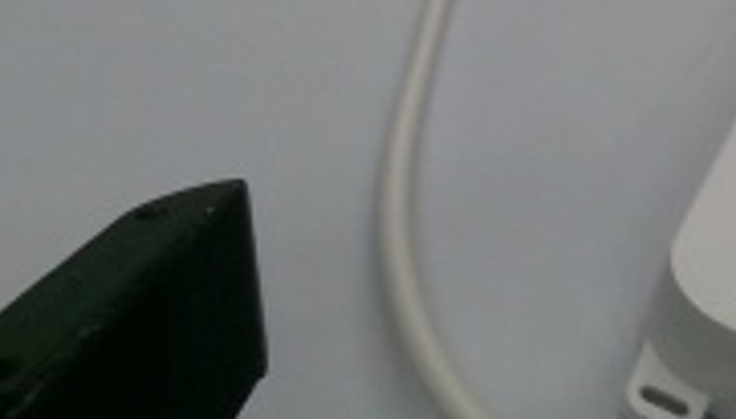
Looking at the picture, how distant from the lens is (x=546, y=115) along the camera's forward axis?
244 mm

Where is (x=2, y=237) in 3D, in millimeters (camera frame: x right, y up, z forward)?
(-83, -6, 229)

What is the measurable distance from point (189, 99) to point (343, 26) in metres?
0.051

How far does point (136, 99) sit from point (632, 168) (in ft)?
0.448

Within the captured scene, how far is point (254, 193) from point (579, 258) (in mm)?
83

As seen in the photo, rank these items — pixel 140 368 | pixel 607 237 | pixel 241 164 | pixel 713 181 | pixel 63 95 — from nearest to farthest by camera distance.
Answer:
1. pixel 140 368
2. pixel 713 181
3. pixel 607 237
4. pixel 241 164
5. pixel 63 95

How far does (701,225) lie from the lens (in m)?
0.176

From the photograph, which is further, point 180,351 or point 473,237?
point 473,237

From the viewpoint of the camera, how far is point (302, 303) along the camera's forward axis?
210 mm

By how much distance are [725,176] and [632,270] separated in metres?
0.036

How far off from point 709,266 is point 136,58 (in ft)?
0.574

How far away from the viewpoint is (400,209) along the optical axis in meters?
0.216

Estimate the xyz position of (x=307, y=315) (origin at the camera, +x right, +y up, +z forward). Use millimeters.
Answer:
(-12, -24, 207)

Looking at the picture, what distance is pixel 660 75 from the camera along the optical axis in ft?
0.829

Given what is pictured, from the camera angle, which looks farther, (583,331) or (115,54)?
(115,54)

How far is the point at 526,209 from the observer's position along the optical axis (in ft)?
0.731

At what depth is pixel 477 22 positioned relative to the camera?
0.273 m

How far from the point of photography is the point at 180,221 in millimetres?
92

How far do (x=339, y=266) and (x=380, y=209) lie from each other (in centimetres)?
1.6

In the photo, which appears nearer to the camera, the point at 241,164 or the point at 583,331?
the point at 583,331

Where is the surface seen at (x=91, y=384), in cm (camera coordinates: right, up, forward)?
(-2.1, -1.3, 7.5)

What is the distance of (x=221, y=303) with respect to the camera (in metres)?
0.095

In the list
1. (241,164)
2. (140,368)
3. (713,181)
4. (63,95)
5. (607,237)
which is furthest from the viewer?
(63,95)
